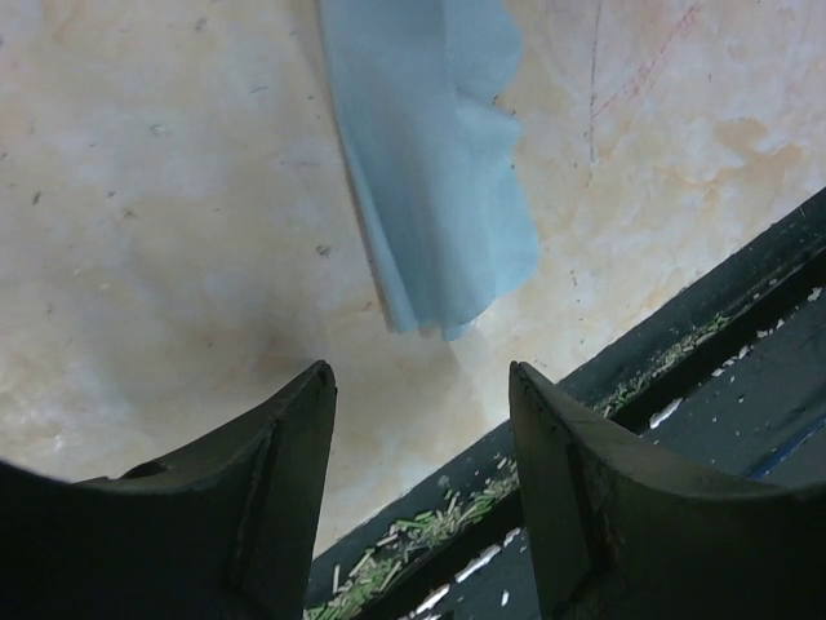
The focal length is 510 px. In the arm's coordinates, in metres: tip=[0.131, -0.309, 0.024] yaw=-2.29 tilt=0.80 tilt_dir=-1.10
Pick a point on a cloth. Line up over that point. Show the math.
Cloth: pixel (433, 168)
Going straight down, the gripper lands at: (406, 363)
Gap right in the image ≈ 0.004 m
Gap up in the image ≈ 0.059 m
Image right, in the arm's axes = (cos(yaw), sin(yaw)) = (cos(-2.29), sin(-2.29)) = (-0.659, -0.752)
Image up, in the arm's axes = (-sin(yaw), cos(yaw)) = (0.752, -0.659)
Move = gap right × image right + gap up × image up = 0.004 × (-0.659, -0.752) + 0.059 × (0.752, -0.659) = (0.042, -0.042) m
Goal = tip + move = (0.131, -0.309) + (0.042, -0.042) = (0.173, -0.351) m
Length of the move = √(0.042² + (-0.042)²) = 0.059 m
Lined up already (within 0.02 m)? 0.059 ≥ 0.02, so no
